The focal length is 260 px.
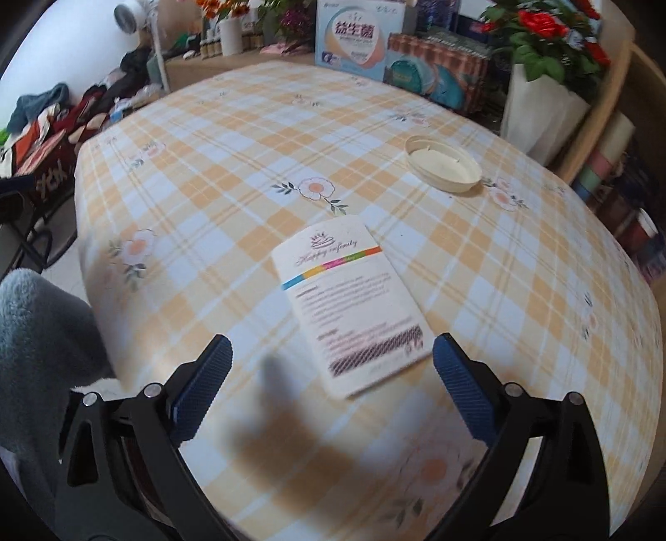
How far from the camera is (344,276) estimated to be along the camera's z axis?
0.15 metres

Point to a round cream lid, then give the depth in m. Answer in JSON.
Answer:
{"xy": [443, 165], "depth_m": 0.255}

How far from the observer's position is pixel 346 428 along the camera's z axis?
11.8 cm

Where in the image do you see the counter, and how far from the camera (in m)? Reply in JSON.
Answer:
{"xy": [233, 175], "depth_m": 0.220}

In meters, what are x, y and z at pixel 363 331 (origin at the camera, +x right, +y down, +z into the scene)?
(0.016, 0.035, 0.136)

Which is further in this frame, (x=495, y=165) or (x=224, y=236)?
(x=495, y=165)

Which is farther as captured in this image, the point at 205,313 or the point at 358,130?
the point at 358,130

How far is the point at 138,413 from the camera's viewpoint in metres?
0.05

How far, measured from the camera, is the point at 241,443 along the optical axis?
108 millimetres

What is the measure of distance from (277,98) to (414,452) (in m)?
0.46

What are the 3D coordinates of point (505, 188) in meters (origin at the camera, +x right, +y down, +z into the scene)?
(0.209, -0.096, 0.252)

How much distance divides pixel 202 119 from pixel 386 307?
0.36 m

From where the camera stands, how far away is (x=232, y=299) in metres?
0.15

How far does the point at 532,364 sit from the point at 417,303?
0.11 m

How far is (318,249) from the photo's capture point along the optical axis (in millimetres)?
166

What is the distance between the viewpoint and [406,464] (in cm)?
10.6

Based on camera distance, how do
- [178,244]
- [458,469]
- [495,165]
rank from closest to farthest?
[458,469]
[178,244]
[495,165]

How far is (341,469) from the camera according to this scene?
0.343 ft

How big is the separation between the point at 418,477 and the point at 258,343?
0.12 meters

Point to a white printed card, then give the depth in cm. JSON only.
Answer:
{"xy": [350, 304], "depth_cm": 14.4}
